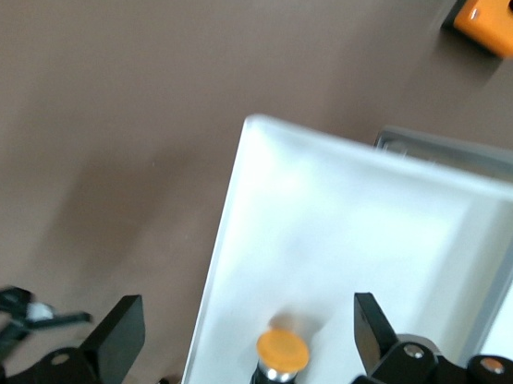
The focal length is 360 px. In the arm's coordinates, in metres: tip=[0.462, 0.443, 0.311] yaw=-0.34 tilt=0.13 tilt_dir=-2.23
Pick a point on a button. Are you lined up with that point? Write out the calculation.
Button: pixel (282, 353)
Spot straight below the gripper: (260, 224)
Offset right in the picture ≈ 0.015 m
Offset up in the picture ≈ -0.092 m
Picture right, in the arm's axes = (cos(yaw), sin(yaw)) = (cos(-0.34), sin(-0.34)) = (0.943, -0.333)
Picture up, in the arm's axes = (-sin(yaw), cos(yaw)) = (0.333, 0.943)
Move = offset right · picture right + offset up · picture up = 0.015 · (0.943, -0.333) + (-0.092) · (0.333, 0.943) = (-0.016, -0.092) m
Goal = tip + move = (0.462, 0.443) + (-0.016, -0.092) = (0.446, 0.351) m
Distance to move = √((-0.016)² + (-0.092)²) = 0.093 m
Lined up (within 0.02 m)? 0.093 ≥ 0.02, so no
